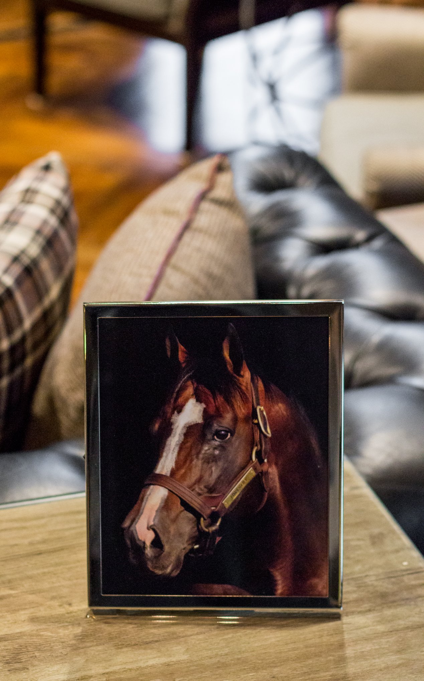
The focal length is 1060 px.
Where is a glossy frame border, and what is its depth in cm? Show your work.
Pixel: (95, 461)
Edges: (212, 303), (217, 614)
Apparent size = sqrt((217 - 212)^2 + (614 - 303)^2) = 311 px
Actual size: about 29.5 cm
Depth = focal length * actual size / apparent size = 1060 * 29.5 / 311 = 100.5 cm
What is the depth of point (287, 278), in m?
1.770
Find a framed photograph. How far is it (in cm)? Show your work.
Pixel: (215, 455)
Edges: (210, 303), (218, 611)
Apparent size = sqrt((218 - 210)^2 + (611 - 303)^2) = 308 px
Actual size: about 29.2 cm
Depth = focal length * actual size / apparent size = 1060 * 29.2 / 308 = 100.5 cm
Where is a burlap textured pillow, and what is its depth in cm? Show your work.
Pixel: (150, 269)
Edges: (28, 443), (230, 171)
Apparent size = sqrt((230 - 28)^2 + (443 - 171)^2) = 339 px
Actual size: about 45.4 cm
Depth = focal length * actual size / apparent size = 1060 * 45.4 / 339 = 142.0 cm
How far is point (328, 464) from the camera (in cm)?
100.2
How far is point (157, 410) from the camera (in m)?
1.000
